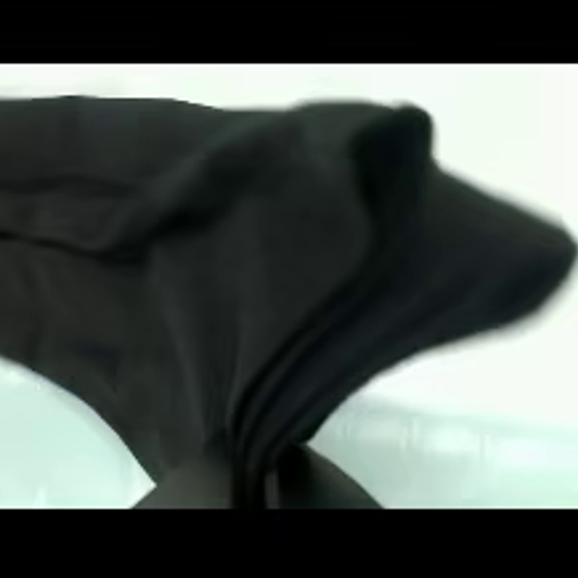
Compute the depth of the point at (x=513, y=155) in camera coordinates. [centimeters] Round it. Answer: 29
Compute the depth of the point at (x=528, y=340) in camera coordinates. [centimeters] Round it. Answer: 29
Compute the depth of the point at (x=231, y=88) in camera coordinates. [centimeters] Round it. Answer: 35
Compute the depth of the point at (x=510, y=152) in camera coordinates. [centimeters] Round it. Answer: 29
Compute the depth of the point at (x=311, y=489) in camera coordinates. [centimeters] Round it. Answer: 14
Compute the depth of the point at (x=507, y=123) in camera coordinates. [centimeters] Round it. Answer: 29
